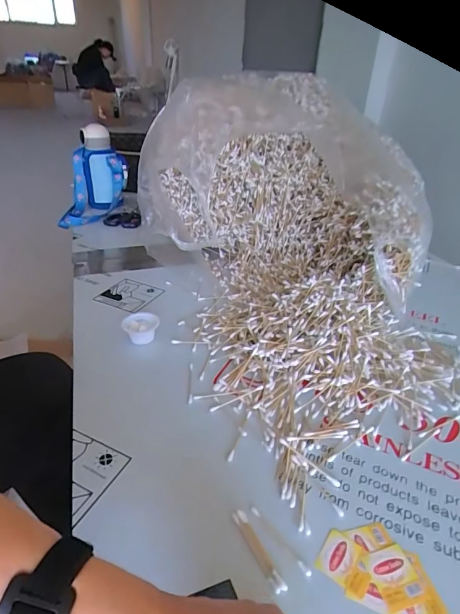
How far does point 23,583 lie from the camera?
7.96 inches

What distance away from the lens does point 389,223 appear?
1.969ft

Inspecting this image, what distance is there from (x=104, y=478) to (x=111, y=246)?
622mm

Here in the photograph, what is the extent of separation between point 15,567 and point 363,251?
2.041ft

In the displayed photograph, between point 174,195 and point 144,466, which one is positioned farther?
point 174,195

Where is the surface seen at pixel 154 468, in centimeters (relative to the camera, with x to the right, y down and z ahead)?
(-7.9, 17.0, 40.5)

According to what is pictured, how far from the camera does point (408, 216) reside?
22.91 inches

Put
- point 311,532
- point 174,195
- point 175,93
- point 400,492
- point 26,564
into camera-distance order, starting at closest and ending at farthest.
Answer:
point 26,564
point 311,532
point 400,492
point 175,93
point 174,195

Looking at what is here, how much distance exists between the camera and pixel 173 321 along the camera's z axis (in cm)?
61.8

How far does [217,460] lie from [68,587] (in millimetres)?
217

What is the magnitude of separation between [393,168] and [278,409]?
0.580m

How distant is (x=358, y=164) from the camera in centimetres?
76.6

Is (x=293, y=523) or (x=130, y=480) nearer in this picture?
(x=293, y=523)

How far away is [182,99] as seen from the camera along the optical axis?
757 mm

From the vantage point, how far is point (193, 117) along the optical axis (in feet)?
2.551

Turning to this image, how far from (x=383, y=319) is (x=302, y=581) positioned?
380 mm

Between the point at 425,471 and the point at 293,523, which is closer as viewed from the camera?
the point at 293,523

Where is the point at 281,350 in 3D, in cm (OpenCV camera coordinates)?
(7.0, 6.0, 53.0)

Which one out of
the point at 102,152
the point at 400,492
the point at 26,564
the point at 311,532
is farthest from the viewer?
the point at 102,152

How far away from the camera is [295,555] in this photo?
334mm

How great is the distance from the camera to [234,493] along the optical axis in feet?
1.244

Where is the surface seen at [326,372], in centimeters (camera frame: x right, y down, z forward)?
(12.5, 8.5, 49.6)

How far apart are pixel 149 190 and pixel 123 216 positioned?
245mm
